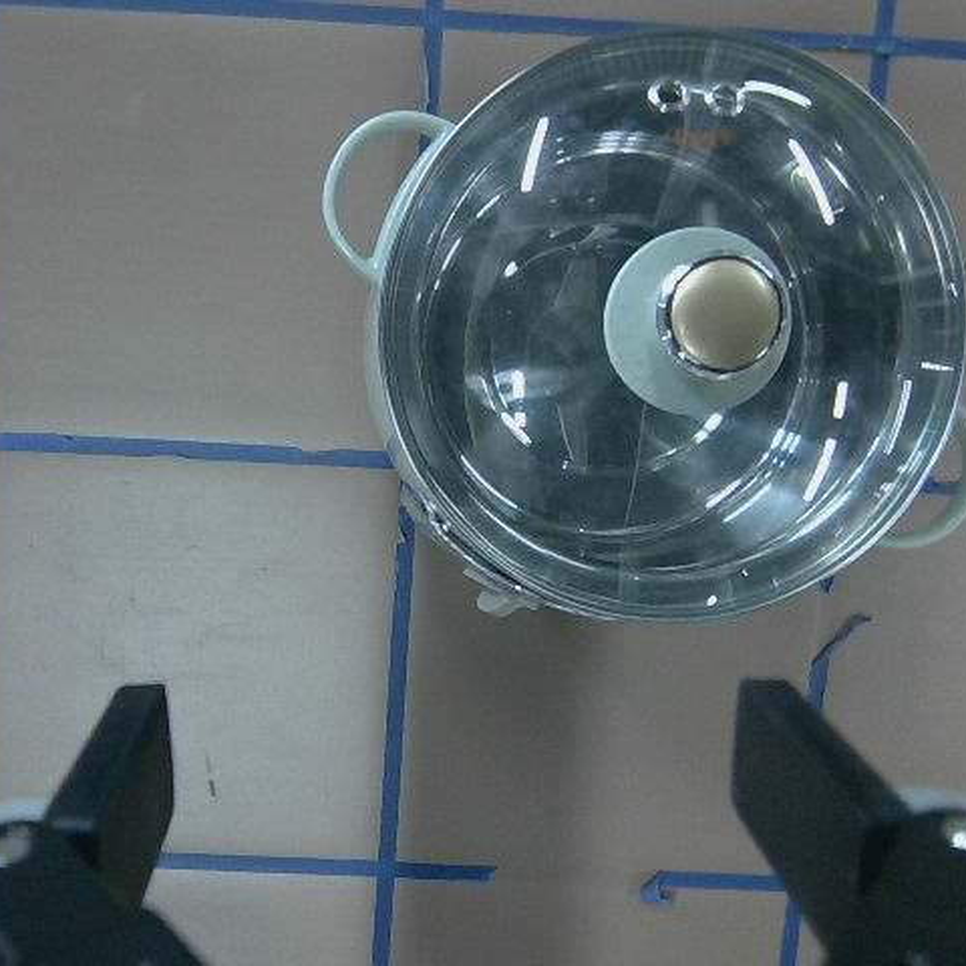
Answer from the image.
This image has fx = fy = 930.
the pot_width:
9.3 inches
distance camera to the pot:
12.7 inches
